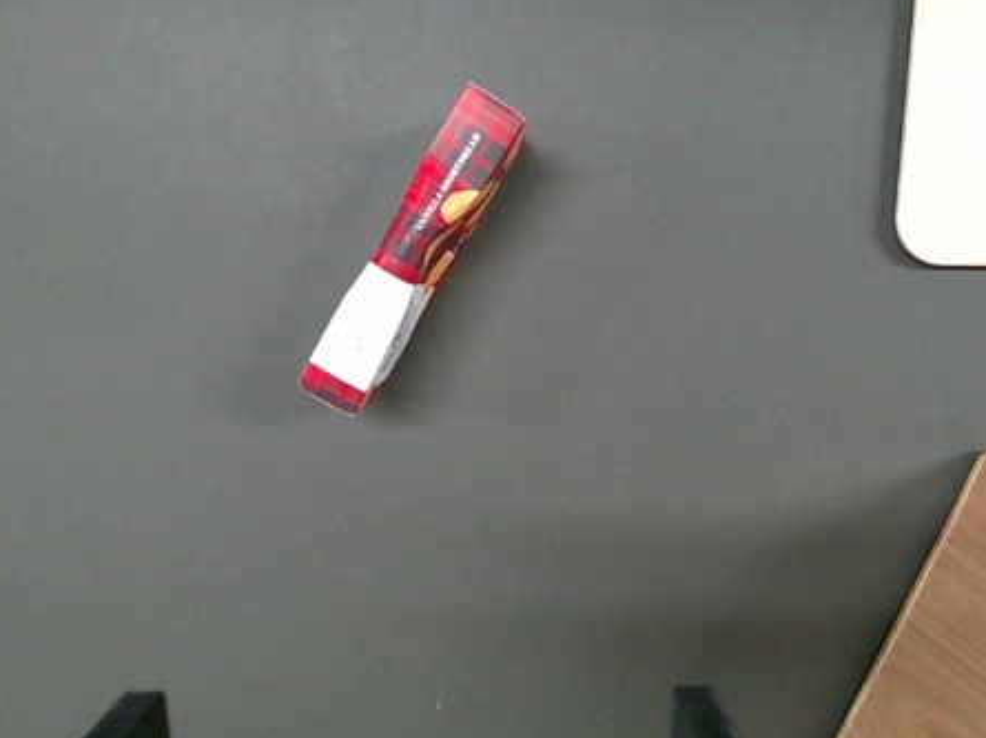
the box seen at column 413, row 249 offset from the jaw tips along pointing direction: 0.369 m
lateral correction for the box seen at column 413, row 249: 0.025 m left
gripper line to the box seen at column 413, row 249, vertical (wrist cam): 0.094 m up
